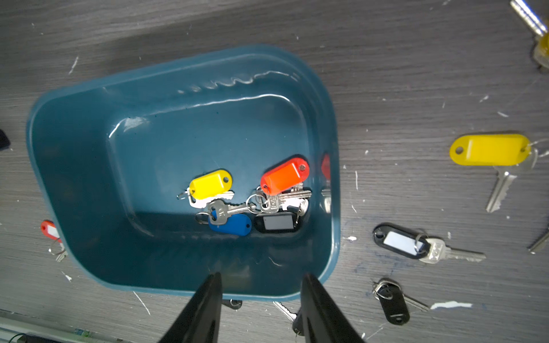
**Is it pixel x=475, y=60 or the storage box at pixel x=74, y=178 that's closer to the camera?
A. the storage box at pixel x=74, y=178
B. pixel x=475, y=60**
B

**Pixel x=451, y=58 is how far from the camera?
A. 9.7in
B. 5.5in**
B

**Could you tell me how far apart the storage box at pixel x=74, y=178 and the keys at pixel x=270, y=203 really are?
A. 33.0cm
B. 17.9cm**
B

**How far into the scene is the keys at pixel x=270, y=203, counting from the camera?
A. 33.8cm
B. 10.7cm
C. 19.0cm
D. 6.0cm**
C

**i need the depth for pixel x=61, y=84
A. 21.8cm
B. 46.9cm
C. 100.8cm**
A

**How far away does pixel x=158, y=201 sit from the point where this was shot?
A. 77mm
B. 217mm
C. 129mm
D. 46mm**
B

